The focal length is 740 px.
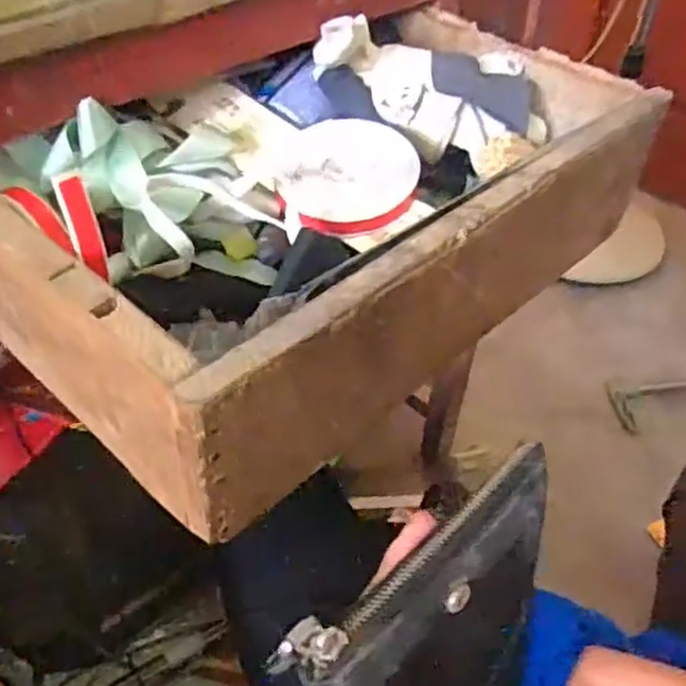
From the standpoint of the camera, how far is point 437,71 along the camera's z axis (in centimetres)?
52.4

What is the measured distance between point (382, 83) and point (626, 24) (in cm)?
108.8

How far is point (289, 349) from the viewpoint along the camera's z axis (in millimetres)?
321

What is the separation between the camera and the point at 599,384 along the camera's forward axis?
1.347 meters

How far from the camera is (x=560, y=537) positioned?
4.312 feet

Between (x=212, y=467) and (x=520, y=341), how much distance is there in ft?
3.922

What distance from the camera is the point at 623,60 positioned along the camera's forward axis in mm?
1431

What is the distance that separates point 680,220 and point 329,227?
1.396m

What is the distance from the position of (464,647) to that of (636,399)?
3.722 ft

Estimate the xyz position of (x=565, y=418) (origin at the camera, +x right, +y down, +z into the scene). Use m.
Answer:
(0.399, 0.136, 1.324)

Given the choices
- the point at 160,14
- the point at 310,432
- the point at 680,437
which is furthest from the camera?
the point at 680,437

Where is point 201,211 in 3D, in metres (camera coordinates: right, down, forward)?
(-0.087, -0.081, 0.455)

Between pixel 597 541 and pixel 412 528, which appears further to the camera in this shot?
pixel 597 541

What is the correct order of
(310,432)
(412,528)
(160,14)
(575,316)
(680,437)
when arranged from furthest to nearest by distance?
(575,316) → (680,437) → (160,14) → (310,432) → (412,528)

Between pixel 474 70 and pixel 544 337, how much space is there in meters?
0.984

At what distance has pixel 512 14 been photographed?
0.691m

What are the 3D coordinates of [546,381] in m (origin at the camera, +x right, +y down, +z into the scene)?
(0.381, 0.072, 1.384)

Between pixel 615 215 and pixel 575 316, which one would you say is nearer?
pixel 615 215

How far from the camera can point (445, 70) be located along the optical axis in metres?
0.524

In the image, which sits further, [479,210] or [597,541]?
[597,541]

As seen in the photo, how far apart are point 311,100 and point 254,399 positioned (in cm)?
30.7

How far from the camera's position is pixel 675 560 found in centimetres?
63.9

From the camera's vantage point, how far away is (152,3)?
1.360 ft
